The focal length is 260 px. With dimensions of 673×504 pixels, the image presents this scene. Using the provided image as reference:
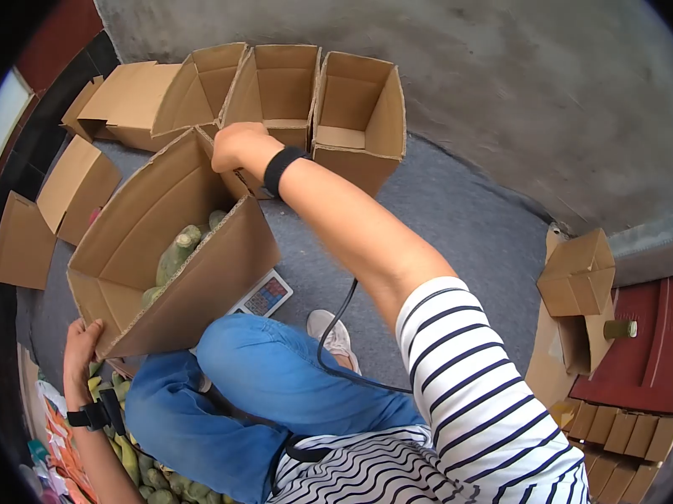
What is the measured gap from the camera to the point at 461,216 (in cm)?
83.4

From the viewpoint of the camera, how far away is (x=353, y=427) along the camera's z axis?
34.1 centimetres

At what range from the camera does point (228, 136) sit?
276 mm

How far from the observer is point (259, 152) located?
0.25m

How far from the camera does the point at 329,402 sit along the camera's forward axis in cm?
33.8

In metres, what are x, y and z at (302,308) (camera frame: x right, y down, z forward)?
(-0.099, 0.160, 0.722)

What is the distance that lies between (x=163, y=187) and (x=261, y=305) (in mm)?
390

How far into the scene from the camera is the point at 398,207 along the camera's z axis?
32.05 inches

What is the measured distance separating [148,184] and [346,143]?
661mm

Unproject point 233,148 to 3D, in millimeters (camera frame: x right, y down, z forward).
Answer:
(-116, -117, 258)

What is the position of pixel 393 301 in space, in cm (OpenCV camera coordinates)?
(4.6, 4.1, 20.7)

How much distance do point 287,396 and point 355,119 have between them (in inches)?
32.38

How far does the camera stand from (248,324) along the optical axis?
334 mm

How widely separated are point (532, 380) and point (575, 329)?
29.0cm

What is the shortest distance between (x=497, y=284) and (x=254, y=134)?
0.89 meters

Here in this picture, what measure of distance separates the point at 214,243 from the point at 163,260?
0.28 metres

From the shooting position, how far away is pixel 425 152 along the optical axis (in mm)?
872

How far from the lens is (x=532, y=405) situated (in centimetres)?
10.5
